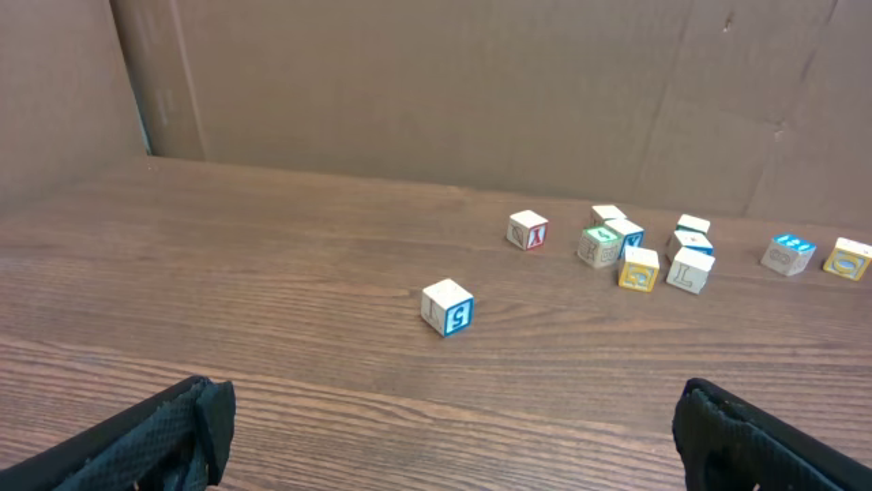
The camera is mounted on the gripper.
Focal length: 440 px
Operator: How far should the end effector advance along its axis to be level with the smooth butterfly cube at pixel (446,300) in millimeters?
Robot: 224 millimeters
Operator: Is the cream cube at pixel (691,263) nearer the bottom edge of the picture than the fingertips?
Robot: no
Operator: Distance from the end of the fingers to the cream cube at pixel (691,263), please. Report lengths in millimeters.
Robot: 404 millimeters
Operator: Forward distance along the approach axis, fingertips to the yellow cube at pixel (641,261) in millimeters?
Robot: 297 millimeters
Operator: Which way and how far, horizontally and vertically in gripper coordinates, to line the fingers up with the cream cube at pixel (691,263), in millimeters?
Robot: right by 241 millimeters; down by 126 millimeters
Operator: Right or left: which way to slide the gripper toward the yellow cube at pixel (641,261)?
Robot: right
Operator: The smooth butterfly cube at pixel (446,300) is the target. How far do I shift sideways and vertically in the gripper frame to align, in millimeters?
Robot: right by 6 millimeters; down by 119 millimeters
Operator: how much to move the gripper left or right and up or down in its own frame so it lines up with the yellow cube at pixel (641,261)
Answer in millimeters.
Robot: right by 191 millimeters; down by 123 millimeters
